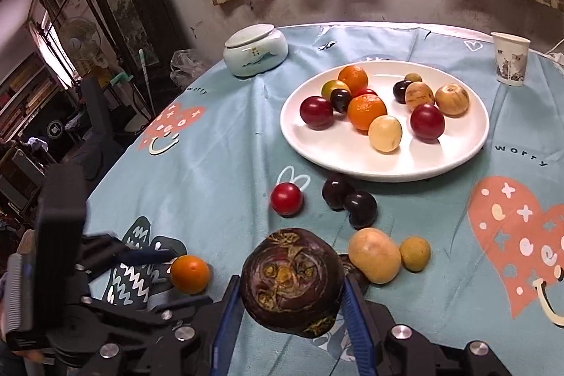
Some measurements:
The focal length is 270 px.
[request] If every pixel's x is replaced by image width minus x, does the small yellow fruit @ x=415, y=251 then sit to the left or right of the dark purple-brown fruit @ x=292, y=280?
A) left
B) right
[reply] A
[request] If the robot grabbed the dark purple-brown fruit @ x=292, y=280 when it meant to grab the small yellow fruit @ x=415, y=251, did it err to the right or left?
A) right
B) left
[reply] B
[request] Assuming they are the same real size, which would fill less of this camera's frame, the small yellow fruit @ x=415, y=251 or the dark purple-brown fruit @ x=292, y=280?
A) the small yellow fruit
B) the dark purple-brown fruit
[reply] A
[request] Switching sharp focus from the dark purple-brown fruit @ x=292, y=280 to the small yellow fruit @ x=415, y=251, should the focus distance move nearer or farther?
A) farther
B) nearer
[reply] A
